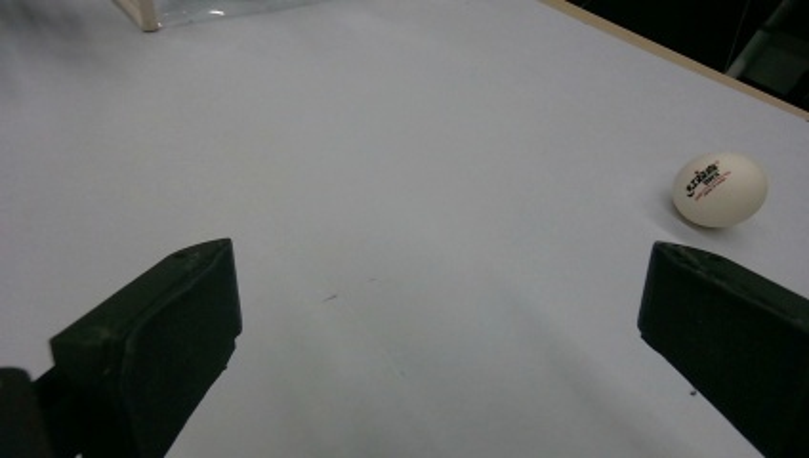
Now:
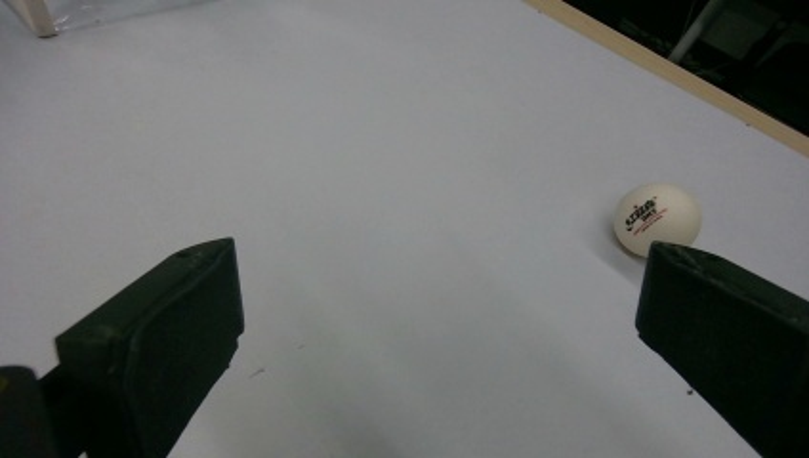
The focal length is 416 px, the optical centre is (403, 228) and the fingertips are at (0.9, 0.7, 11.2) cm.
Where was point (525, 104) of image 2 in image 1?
[576, 95]
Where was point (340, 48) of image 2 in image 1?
[402, 47]
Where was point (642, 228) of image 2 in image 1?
[704, 192]
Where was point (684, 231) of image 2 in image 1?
[749, 194]
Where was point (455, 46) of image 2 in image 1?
[507, 48]
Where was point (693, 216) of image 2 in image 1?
[758, 180]
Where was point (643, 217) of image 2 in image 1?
[705, 181]
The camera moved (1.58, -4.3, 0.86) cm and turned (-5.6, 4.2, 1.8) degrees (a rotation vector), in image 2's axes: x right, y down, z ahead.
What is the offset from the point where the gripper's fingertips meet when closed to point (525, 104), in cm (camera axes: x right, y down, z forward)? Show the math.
Same point in image 1: (576, 95)
Lens distortion: small
With the camera's turn undone = (576, 95) rotated by (5.6, -4.2, -1.8) degrees = (542, 48)
Shift in y = 48 - 104 = -56 px
Pixels from centre = 48 - 228 = -180 px
Depth = (focal length * move down - pixels from centre * move ahead) / shift = (416 * (-4.3) - (-180) * 0.86) / (-56) = (-1788.8 - (-154.8)) / (-56) = -1634 / (-56) = 29.2 cm
Right of the camera = (x - centre x) * depth / focal length = (525 - 403) * 29.2 / 416 = 8.6 cm
Down from the camera = (y - centre y) * depth / focal length = (104 - 228) * 29.2 / 416 = -8.7 cm
From the fingertips = (right, down, depth) - fingertips = (8.6, -8.7, 29.2) - (0.9, 0.7, 11.2) = (7.7, -9.4, 18.0) cm
Between the fingers? no
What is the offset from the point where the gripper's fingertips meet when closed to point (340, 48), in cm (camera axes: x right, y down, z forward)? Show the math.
Same point in image 1: (402, 47)
Lens distortion: small
With the camera's turn undone = (402, 47) rotated by (5.6, -4.2, -1.8) degrees = (364, -4)
Shift in y = -4 - 48 = -52 px
Pixels from centre = -4 - 228 = -232 px
Depth = (focal length * move down - pixels from centre * move ahead) / shift = (416 * (-4.3) - (-232) * 0.86) / (-52) = (-1788.8 - (-199.52)) / (-52) = -1589.28 / (-52) = 30.6 cm
Right of the camera = (x - centre x) * depth / focal length = (340 - 403) * 30.6 / 416 = -4.6 cm
Down from the camera = (y - centre y) * depth / focal length = (48 - 228) * 30.6 / 416 = -13.2 cm
From the fingertips = (right, down, depth) - fingertips = (-4.6, -13.2, 30.6) - (0.9, 0.7, 11.2) = (-5.5, -13.9, 19.4) cm
Between the fingers? no
